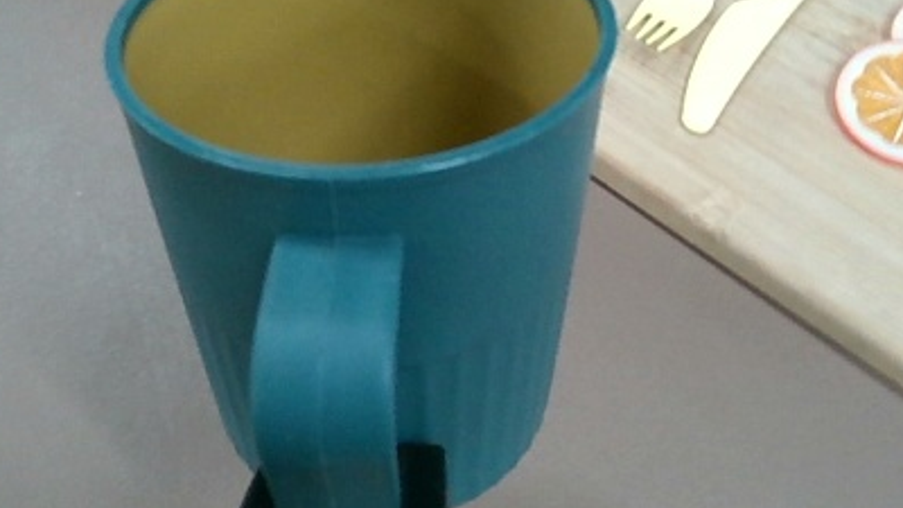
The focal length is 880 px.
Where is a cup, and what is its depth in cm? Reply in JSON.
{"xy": [362, 89], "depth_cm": 16.8}
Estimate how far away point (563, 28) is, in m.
0.140
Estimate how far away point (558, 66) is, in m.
0.143
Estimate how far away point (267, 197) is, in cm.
11.1
